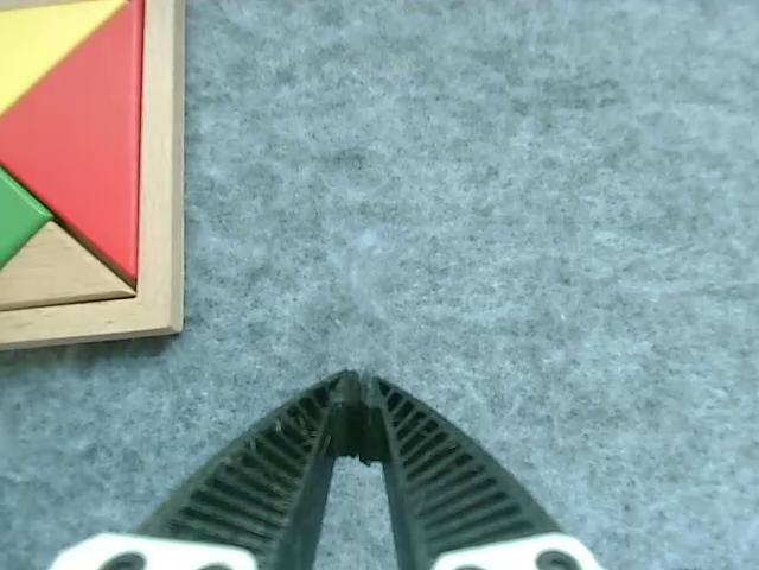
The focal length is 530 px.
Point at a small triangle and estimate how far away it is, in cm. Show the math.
Location: (53, 272)
Edges: (59, 227), (67, 302)
Apparent span = √((67 − 59)² + (302 − 227)²) = 75 px
Physical span ≈ 2.2 cm
Depth = focal length × physical span ÷ apparent span = 530 × 2.2 ÷ 75 = 15.5 cm
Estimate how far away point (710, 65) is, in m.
0.17
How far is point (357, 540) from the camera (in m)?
0.14
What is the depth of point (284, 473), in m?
0.09
